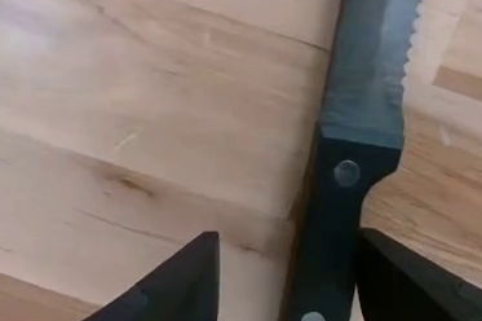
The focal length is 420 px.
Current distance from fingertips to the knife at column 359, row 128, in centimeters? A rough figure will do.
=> 4 cm
